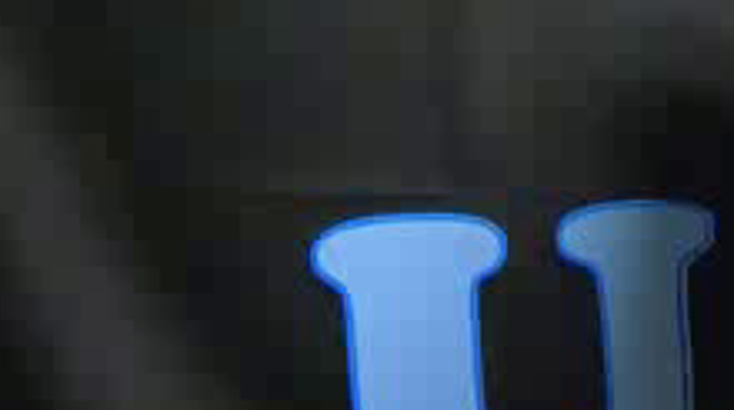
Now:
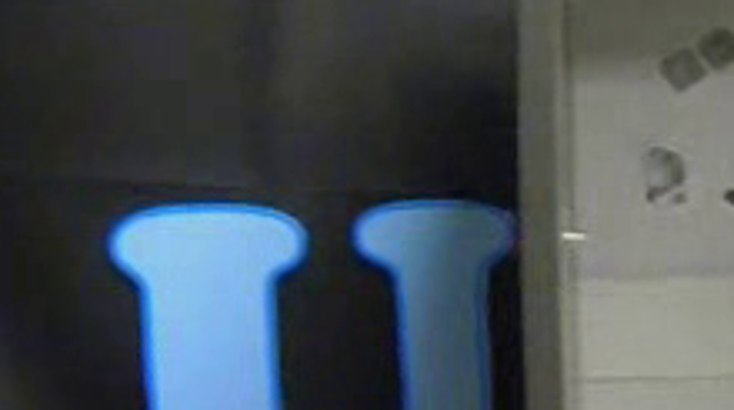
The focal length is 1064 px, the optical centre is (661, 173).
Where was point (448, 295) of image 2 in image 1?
[650, 292]
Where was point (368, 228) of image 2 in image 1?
[569, 230]
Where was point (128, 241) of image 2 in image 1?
[329, 253]
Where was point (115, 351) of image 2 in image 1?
[318, 363]
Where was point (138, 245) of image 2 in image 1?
[339, 255]
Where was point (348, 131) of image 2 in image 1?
[547, 137]
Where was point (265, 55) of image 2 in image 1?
[455, 64]
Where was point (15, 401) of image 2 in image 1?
out of view
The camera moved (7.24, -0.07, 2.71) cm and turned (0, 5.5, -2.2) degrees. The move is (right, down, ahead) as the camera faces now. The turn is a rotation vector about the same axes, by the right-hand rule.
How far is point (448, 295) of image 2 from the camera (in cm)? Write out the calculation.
Same point in image 1: (650, 292)
Lens distortion: too large to triangulate
Depth by eye ≈ 80.7 cm
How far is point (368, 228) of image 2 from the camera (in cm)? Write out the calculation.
Same point in image 1: (569, 230)
Lens distortion: too large to triangulate
Depth by eye ≈ 80.0 cm
